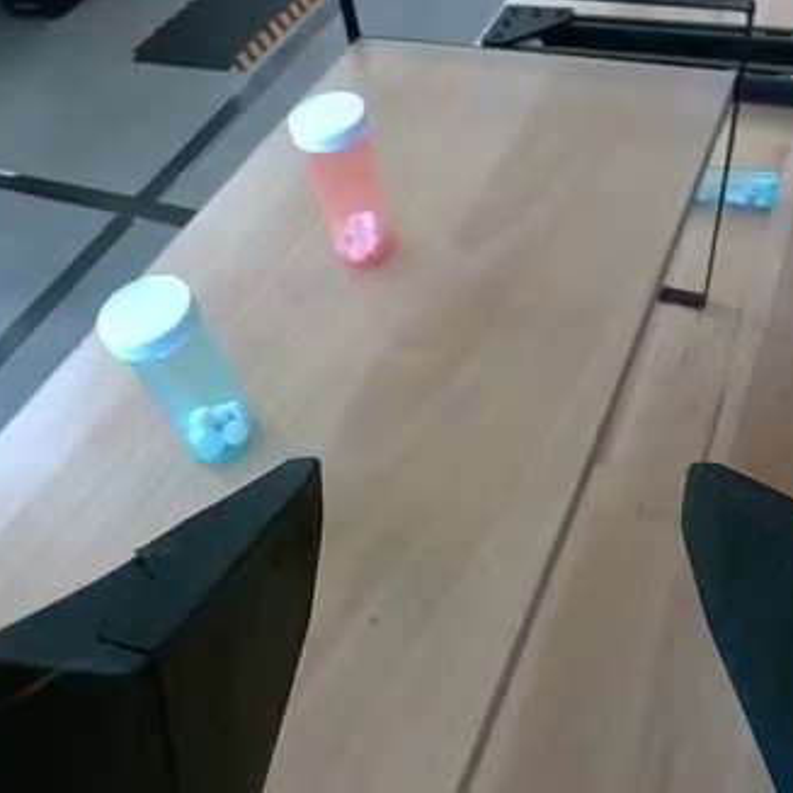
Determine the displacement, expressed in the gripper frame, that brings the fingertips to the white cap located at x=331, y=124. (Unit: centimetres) left 4.9 cm / up 4.1 cm / forward 17.7 cm
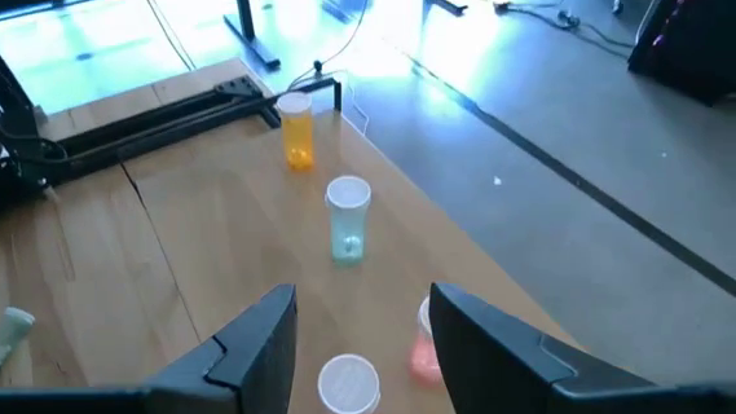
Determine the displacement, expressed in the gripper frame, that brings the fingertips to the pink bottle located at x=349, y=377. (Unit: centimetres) left 0.2 cm / down 6.8 cm / forward 5.0 cm
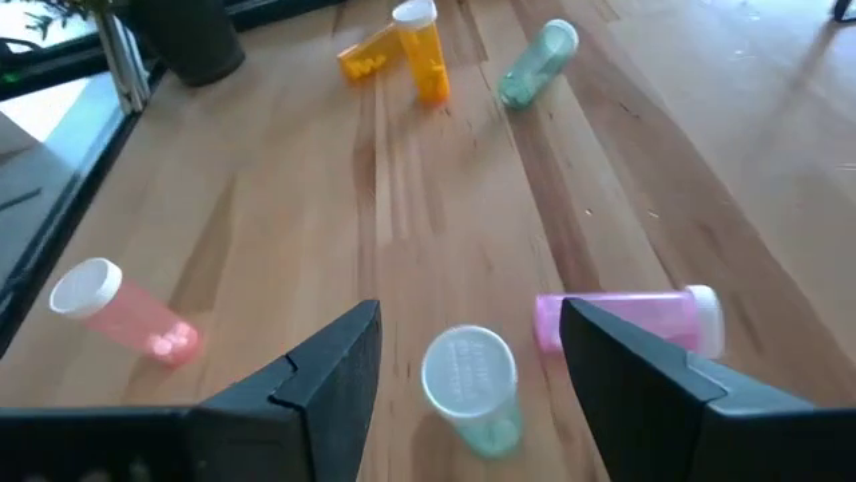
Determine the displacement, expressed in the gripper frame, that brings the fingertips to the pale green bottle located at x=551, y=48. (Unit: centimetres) right 6.4 cm / up 7.5 cm / forward 21.3 cm
